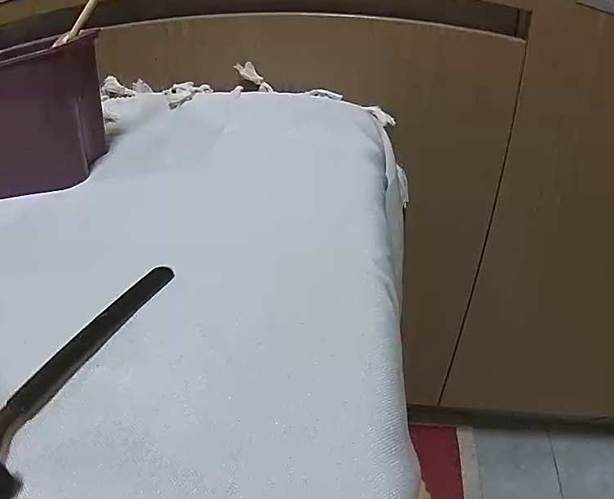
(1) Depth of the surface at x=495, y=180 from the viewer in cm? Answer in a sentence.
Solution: From the look of it, the surface at x=495, y=180 is 49.3 centimeters from the camera.
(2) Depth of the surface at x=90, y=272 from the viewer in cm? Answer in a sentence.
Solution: From the look of it, the surface at x=90, y=272 is 25.2 centimeters from the camera.
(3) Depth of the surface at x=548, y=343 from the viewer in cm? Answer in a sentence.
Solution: From the look of it, the surface at x=548, y=343 is 60.2 centimeters from the camera.
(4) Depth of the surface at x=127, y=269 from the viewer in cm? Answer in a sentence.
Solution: From the look of it, the surface at x=127, y=269 is 25.3 centimeters from the camera.
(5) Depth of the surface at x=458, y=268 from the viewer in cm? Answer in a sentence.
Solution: From the look of it, the surface at x=458, y=268 is 55.6 centimeters from the camera.
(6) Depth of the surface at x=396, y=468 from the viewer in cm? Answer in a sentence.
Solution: From the look of it, the surface at x=396, y=468 is 16.2 centimeters from the camera.
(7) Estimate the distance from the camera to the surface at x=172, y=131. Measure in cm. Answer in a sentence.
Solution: From the lens, the surface at x=172, y=131 is about 41.4 centimeters away.
